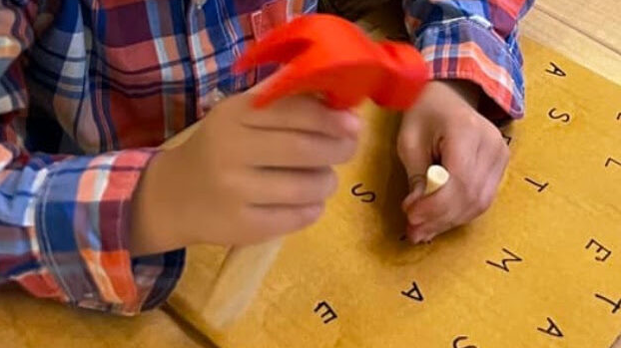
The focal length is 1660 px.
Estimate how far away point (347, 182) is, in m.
1.080
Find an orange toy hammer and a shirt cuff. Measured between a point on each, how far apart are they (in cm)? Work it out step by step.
Orange toy hammer: pixel (340, 86), depth ≈ 84.5 cm
Shirt cuff: pixel (99, 235), depth ≈ 94.3 cm
Offset in the image plane ≈ 16.0 cm
Depth offset = 94.3 − 84.5 = 9.8 cm
Total distance = √(offset in the image plane² + depth offset²) = √(16.0² + 9.8²) = 18.8 cm
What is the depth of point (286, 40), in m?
0.842
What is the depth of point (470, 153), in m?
1.082
